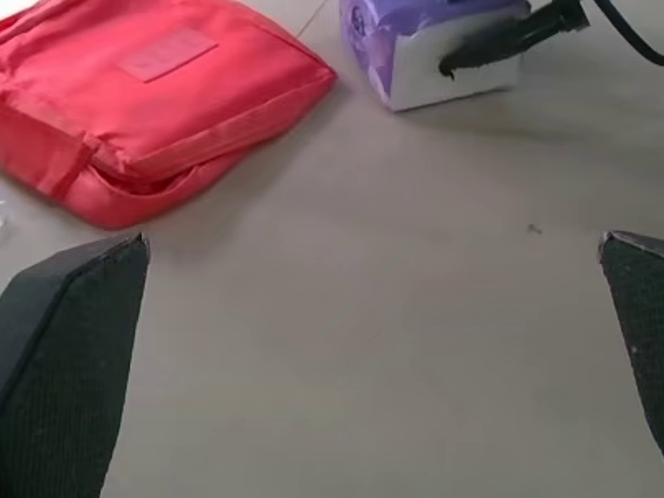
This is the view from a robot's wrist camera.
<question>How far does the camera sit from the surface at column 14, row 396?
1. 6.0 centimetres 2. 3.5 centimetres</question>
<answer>1. 6.0 centimetres</answer>
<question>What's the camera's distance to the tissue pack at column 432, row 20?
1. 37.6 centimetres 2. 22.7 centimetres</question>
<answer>1. 37.6 centimetres</answer>
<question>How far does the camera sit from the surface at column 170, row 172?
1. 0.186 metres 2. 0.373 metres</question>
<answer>2. 0.373 metres</answer>
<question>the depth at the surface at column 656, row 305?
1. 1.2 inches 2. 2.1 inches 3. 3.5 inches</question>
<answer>3. 3.5 inches</answer>
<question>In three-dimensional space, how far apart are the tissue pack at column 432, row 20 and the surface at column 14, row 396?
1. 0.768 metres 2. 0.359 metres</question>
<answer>2. 0.359 metres</answer>
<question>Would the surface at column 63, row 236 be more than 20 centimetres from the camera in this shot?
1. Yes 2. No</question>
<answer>1. Yes</answer>
